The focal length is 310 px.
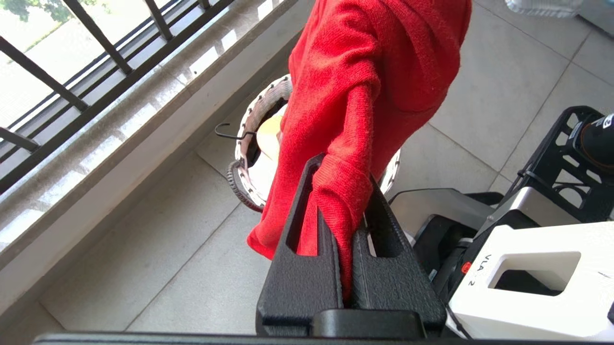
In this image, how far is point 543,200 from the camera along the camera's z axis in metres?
0.568

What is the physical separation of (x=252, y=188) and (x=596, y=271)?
1.935ft

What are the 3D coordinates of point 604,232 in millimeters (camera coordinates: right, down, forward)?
(343, 65, 351)

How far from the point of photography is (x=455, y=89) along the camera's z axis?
1275mm

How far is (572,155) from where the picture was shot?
23.60 inches

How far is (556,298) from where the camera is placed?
34.5cm

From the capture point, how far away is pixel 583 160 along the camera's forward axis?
1.951 ft

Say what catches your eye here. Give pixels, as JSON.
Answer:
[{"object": "garment", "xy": [364, 72]}, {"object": "laundry basket", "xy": [249, 120]}]

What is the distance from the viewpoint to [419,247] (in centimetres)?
77.7

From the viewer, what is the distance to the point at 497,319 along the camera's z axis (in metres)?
0.403

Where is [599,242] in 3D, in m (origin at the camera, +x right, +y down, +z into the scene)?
(0.334, 0.075, 0.348)

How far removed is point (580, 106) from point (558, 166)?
0.143 metres

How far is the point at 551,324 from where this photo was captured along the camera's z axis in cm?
32.8
